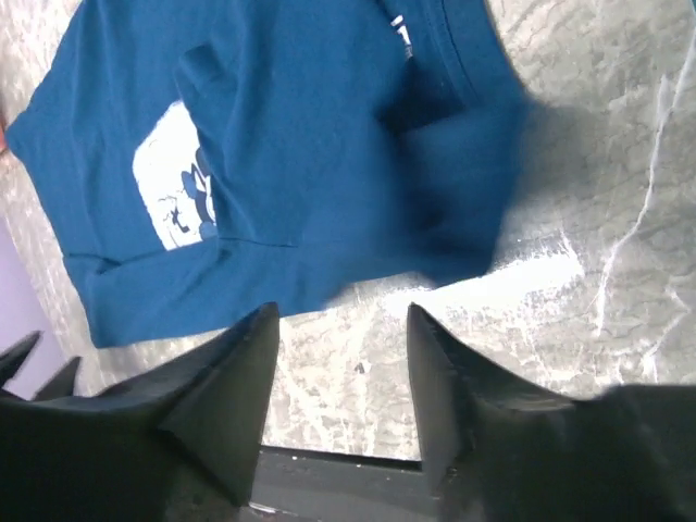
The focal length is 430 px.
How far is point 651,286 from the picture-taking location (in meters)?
0.180

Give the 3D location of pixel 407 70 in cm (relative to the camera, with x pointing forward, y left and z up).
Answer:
(21.2, -2.5, 9.4)

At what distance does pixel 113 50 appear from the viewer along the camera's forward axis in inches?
14.14

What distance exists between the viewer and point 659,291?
17.9 centimetres

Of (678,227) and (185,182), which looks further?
(185,182)

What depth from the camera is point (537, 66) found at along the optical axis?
7.13 inches

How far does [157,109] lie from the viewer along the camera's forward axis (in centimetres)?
34.9

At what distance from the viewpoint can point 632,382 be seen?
196mm

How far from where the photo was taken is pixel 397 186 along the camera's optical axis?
0.232 meters

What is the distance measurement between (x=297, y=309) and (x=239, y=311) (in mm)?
72

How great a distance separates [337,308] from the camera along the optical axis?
296 millimetres

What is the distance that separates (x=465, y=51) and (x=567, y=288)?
12.0 cm

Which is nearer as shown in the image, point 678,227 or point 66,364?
point 678,227

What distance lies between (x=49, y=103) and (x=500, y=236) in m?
0.511

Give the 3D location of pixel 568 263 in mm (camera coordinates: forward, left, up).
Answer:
(197, -98, -2)

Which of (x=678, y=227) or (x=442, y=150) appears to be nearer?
(x=678, y=227)

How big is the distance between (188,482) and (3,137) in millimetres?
720
